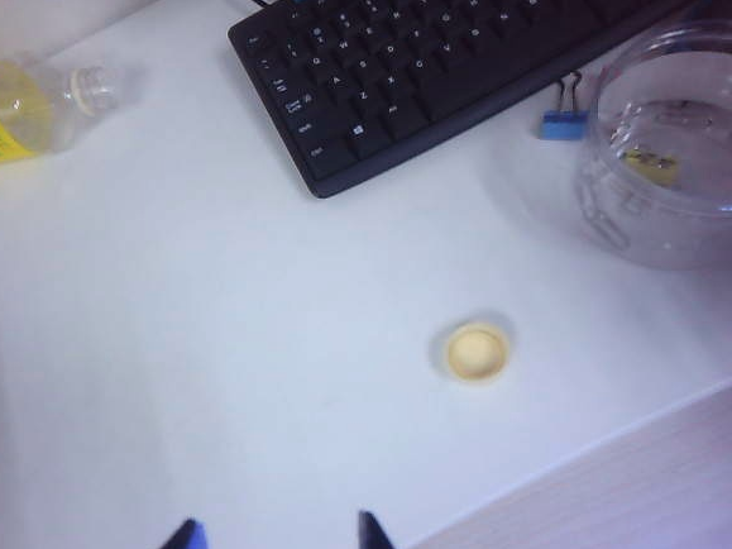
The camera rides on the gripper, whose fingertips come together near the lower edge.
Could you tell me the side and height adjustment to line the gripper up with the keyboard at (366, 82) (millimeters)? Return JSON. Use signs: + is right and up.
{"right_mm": 23, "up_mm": 26}
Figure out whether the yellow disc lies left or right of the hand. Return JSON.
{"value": "right"}
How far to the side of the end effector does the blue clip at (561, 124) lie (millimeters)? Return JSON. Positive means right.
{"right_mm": 136}
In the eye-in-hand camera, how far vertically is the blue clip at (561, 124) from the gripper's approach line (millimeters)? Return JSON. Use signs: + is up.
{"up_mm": 8}
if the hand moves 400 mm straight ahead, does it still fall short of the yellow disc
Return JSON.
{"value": false}
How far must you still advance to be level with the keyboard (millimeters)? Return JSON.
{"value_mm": 313}
